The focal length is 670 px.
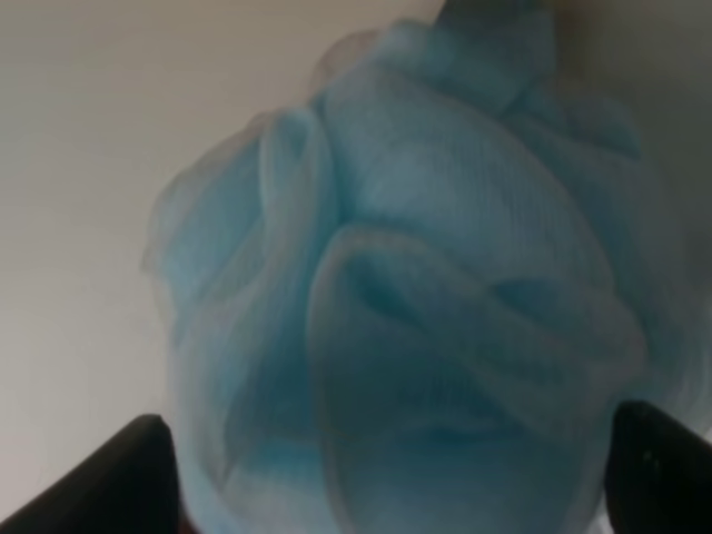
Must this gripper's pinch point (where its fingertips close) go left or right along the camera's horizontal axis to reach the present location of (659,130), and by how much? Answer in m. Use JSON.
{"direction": "right", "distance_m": 0.081}

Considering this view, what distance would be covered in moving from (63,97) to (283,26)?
0.236 feet

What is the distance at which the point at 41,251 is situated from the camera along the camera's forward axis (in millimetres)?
215

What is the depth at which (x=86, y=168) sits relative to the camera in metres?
0.213

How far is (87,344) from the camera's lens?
0.216 metres

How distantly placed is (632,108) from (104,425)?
7.40 inches

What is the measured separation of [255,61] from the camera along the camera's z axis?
0.677ft

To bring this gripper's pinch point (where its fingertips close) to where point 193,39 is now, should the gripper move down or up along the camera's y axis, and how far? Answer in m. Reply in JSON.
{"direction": "up", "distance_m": 0.101}

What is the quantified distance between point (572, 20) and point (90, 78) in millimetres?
145

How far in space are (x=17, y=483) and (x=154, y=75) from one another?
0.138 meters

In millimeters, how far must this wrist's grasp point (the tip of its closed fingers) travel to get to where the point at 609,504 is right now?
43

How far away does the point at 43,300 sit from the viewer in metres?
0.216

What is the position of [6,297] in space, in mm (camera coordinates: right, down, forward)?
(-113, 8, 216)

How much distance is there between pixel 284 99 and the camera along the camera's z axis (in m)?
0.207

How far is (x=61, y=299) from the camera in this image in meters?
0.216

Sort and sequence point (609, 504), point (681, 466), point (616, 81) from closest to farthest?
1. point (681, 466)
2. point (609, 504)
3. point (616, 81)

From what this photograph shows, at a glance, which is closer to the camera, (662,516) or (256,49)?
(662,516)

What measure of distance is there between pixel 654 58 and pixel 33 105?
0.610ft

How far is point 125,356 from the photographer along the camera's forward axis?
21.4 centimetres

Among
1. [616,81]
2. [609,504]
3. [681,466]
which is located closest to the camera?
[681,466]

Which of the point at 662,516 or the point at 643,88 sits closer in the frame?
the point at 662,516

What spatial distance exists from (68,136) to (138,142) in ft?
0.072

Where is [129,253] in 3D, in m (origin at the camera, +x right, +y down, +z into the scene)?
(-0.073, -0.006, 0.214)

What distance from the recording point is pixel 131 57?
0.210 m

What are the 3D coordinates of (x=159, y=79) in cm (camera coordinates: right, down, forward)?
(-6.3, -5.9, 21.0)

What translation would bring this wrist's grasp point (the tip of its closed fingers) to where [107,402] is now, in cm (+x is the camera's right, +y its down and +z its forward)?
(-8.5, 1.2, 9.4)
